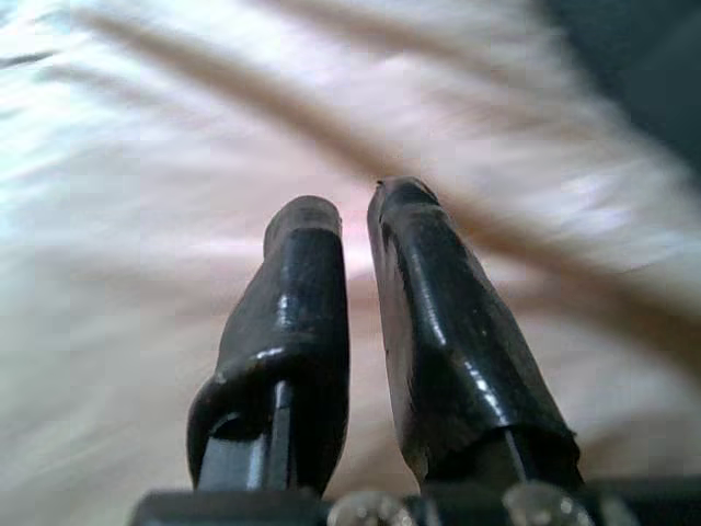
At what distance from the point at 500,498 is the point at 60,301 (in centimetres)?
16.3

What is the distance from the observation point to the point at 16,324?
0.155m

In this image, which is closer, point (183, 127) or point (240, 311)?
point (240, 311)

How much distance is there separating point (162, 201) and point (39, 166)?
61 millimetres

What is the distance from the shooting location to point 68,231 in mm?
175

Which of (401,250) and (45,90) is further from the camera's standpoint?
(45,90)

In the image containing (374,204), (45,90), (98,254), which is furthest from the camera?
(45,90)

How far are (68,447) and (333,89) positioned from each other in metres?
0.182

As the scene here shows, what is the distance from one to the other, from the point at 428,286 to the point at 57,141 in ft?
0.687

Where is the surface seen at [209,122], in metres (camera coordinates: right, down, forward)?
(-0.064, -0.063, 0.205)

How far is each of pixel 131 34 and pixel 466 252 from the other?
0.254m

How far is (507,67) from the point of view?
0.245 meters

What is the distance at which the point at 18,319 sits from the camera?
15.6 cm

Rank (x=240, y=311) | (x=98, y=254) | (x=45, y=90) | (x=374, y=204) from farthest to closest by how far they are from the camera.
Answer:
(x=45, y=90) > (x=98, y=254) > (x=374, y=204) > (x=240, y=311)

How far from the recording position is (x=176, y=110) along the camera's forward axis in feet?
0.685

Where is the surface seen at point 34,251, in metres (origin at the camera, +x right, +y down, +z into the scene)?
(-0.120, -0.003, 0.169)

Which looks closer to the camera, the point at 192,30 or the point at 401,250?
the point at 401,250

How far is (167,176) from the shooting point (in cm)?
19.1

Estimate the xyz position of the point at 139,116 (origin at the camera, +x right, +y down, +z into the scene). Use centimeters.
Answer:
(-9.7, -6.6, 20.7)

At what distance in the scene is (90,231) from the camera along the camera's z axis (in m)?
0.176

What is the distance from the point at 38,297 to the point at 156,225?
0.048 m

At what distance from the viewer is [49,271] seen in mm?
166

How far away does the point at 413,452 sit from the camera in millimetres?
69
